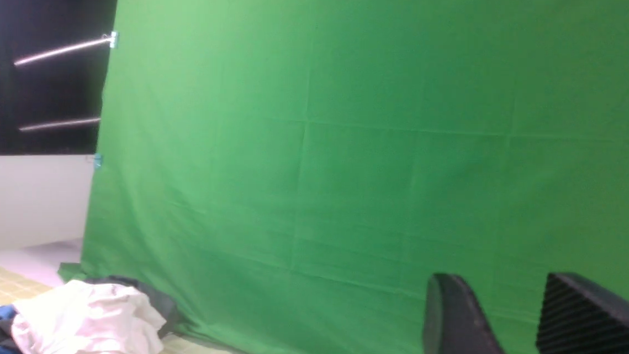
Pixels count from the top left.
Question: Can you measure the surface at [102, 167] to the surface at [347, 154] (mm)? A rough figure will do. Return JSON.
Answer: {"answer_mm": 565}

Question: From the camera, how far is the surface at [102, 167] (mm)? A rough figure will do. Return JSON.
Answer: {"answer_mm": 1074}

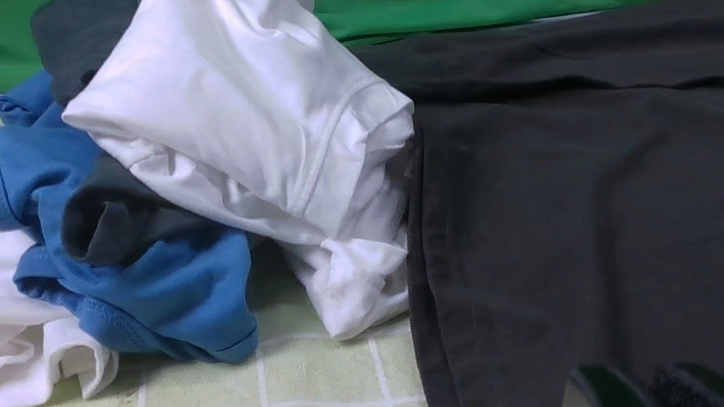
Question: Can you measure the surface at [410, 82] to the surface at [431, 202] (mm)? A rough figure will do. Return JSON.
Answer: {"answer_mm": 152}

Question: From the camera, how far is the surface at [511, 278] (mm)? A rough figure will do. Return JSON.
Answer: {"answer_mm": 388}

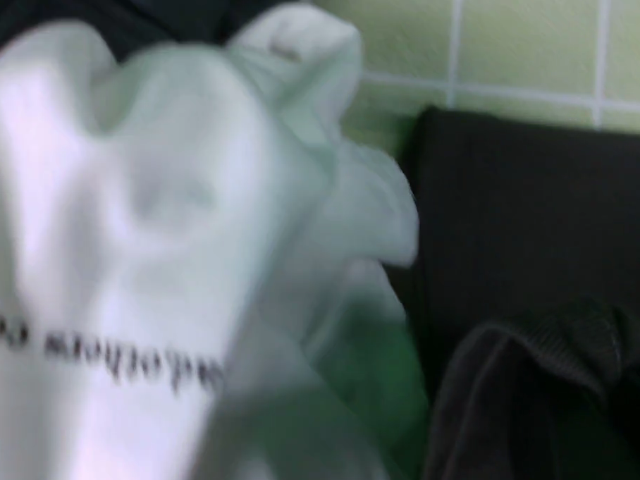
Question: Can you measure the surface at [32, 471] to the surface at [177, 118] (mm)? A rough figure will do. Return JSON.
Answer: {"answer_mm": 58}

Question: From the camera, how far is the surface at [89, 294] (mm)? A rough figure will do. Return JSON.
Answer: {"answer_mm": 101}

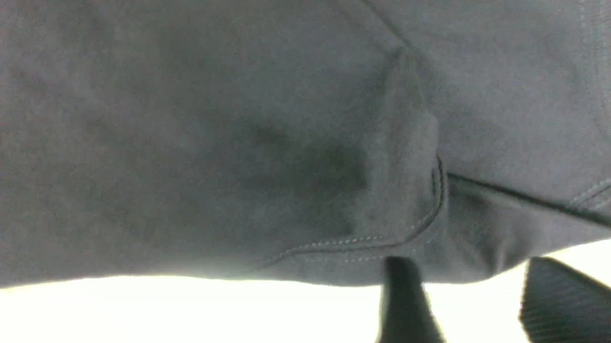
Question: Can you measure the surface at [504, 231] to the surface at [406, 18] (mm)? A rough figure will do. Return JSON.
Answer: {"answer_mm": 90}

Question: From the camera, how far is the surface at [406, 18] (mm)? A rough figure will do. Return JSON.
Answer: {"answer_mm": 129}

